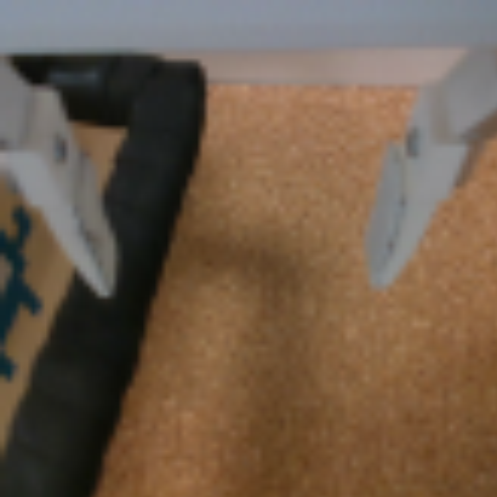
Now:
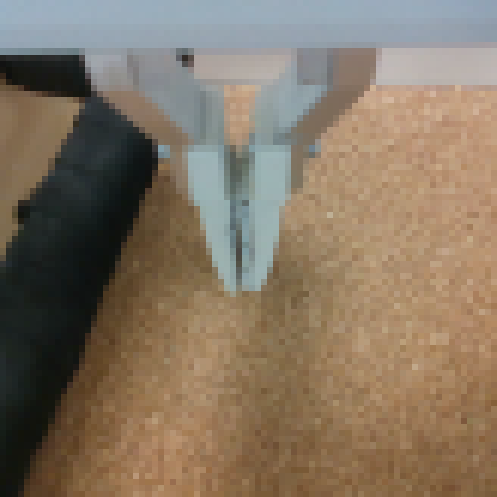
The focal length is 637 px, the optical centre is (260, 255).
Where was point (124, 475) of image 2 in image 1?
[147, 452]
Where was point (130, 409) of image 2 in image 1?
[148, 392]
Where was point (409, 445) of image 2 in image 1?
[395, 418]
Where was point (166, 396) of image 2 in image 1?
[180, 381]
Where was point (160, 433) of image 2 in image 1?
[177, 413]
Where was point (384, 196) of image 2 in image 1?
[369, 194]
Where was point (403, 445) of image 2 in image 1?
[390, 418]
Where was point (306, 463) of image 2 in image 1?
[307, 436]
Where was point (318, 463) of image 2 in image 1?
[317, 435]
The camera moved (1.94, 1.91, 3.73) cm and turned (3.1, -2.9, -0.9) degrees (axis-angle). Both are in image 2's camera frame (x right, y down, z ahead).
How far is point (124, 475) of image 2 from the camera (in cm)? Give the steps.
Match in image 1: (147, 452)
Lens distortion: small
Without the rotation = (147, 452) rotated by (-3.1, 2.9, 0.9) degrees = (175, 487)
Parallax in x = 175 − 124 = 51 px
Pixels from centre = 175 − 260 = -85 px
Depth = (focal length × move right − pixels from centre × move ahead) / parallax = (637 × 1.94 − (-85) × 3.73) / 51 = (1235.78 − (-317.05)) / 51 = 1552.83 / 51 = 30.4 cm
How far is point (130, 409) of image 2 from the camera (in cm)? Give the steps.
Match in image 1: (148, 392)
Lens distortion: small
Without the rotation = (148, 392) rotated by (-3.1, 2.9, 0.9) degrees = (177, 426)
Parallax in x = 177 − 130 = 47 px
Pixels from centre = 177 − 260 = -83 px
Depth = (focal length × move right − pixels from centre × move ahead) / parallax = (637 × 1.94 − (-83) × 3.73) / 47 = (1235.78 − (-309.59)) / 47 = 1545.37 / 47 = 32.9 cm
